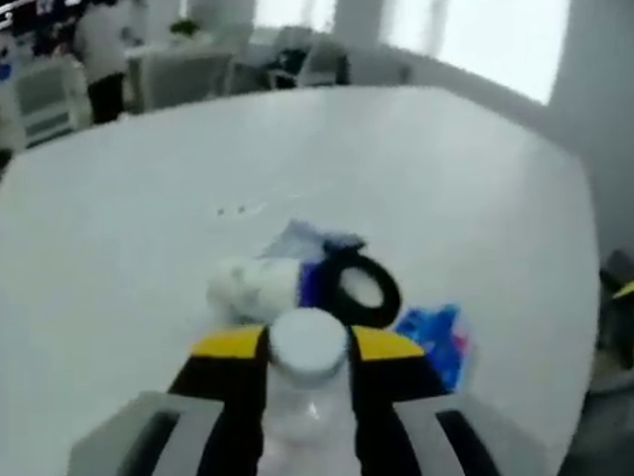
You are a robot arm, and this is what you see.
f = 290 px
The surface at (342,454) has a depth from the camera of 16.7 centimeters.
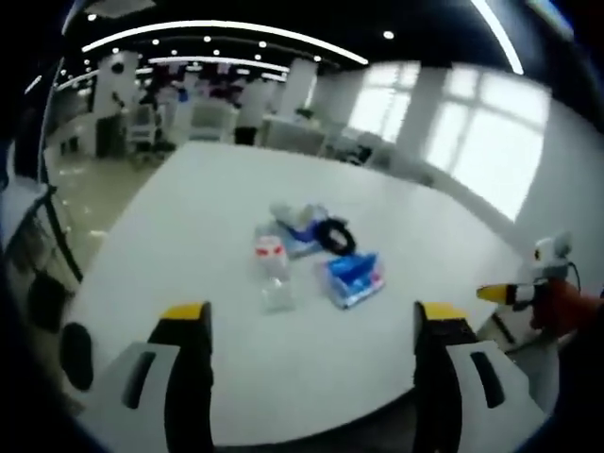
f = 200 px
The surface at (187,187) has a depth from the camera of 50.5 centimeters.
